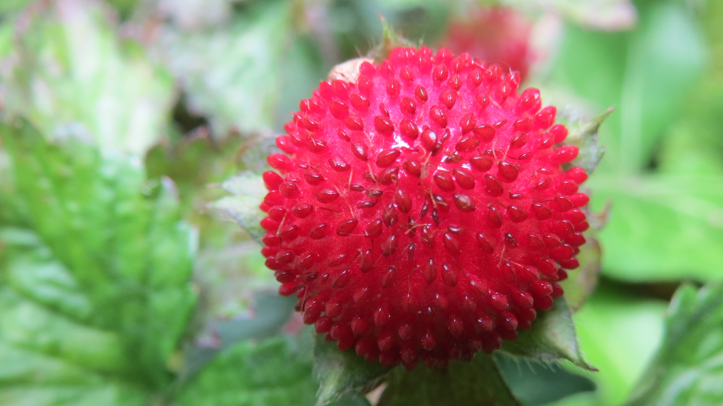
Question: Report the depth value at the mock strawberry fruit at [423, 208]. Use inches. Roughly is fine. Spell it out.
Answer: One inch.

